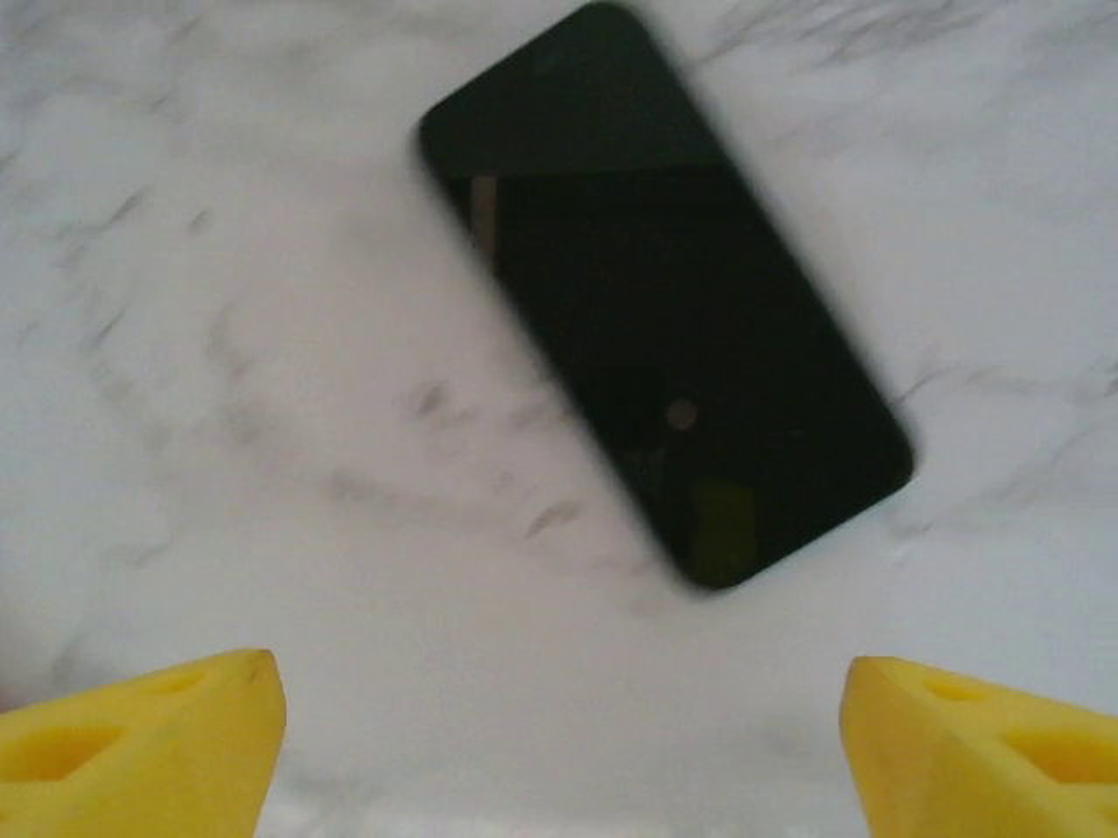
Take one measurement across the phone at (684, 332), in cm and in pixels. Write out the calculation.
Real size ≈ 14.4 cm
Edges: (510, 54), (813, 538)
Apparent size = √((813 - 510)² + (538 - 54)²) = 571 px
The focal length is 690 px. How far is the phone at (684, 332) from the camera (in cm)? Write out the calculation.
Depth = focal length · real size / apparent size = 690 · 14.4 / 571 = 17.4 cm
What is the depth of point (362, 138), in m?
0.19
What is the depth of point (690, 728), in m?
0.18
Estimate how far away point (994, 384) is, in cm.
17.7
